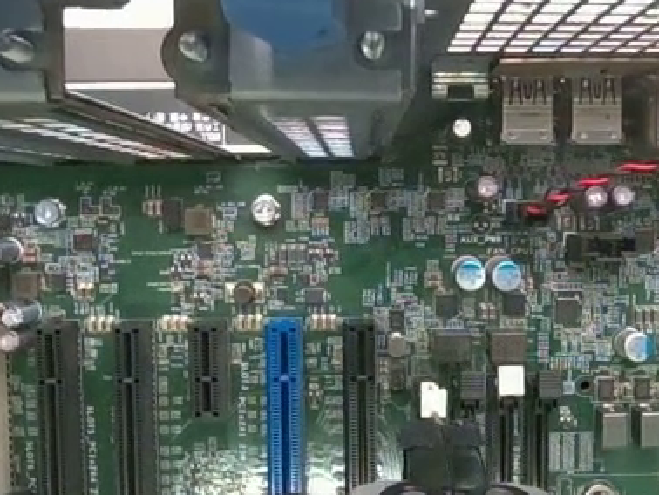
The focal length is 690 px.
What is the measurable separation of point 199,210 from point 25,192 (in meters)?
0.048

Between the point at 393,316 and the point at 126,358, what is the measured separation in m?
0.073

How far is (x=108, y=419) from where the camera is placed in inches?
7.74

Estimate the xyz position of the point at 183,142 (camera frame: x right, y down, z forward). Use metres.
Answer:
(-0.030, -0.022, 0.144)

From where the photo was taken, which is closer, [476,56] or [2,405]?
[476,56]

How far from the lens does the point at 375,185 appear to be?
189mm

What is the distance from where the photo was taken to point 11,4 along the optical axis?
3.11 inches

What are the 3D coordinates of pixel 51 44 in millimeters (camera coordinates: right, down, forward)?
(-32, -23, 81)

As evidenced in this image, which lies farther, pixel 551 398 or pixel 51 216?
pixel 51 216

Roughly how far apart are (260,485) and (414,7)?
153mm

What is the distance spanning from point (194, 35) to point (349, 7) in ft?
0.059

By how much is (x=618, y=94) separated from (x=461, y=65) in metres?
0.045

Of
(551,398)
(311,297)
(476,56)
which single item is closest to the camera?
(476,56)

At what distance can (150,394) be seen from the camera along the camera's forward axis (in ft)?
0.637

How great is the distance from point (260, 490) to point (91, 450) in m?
0.048

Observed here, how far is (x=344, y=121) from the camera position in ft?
0.316

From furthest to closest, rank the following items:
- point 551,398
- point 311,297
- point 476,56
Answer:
1. point 311,297
2. point 551,398
3. point 476,56

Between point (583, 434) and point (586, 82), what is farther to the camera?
point (583, 434)

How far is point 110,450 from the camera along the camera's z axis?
19.7 cm

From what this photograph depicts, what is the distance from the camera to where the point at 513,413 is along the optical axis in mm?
187

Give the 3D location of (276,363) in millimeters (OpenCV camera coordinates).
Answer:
(-14, 31, 184)

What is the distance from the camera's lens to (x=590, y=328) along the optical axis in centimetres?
18.8

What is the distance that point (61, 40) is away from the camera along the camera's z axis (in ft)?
0.266
